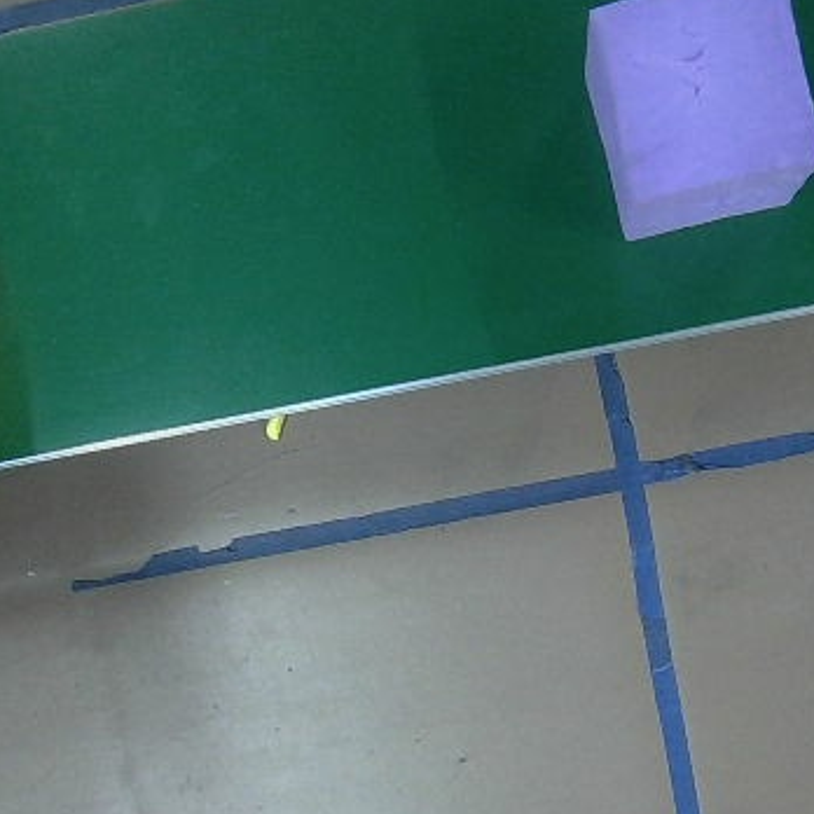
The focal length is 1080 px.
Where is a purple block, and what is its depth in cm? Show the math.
Location: (705, 108)
Edge pixels: (598, 125), (805, 77)
Size in the image = sqrt((805 - 598)**2 + (125 - 77)**2) = 212 px
Physical size ~ 6.6 cm
Distance = focal length * physical size / size in the image = 1080 * 6.6 / 212 = 33.6 cm
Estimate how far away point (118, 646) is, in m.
0.487
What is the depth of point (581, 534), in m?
0.473
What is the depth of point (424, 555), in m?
0.477
